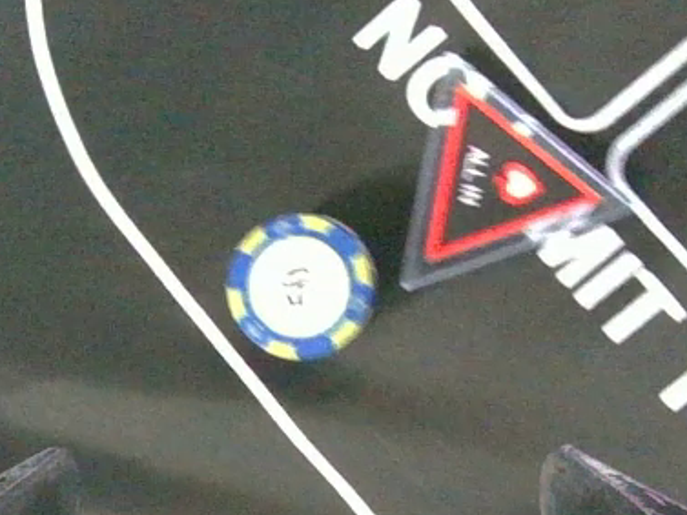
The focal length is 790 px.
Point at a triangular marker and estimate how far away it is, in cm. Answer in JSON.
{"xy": [509, 184], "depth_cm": 23.4}
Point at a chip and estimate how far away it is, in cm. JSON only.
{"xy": [299, 272], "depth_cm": 22.0}
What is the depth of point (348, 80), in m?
0.25
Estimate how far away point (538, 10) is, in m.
0.24
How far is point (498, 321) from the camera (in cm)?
24.3
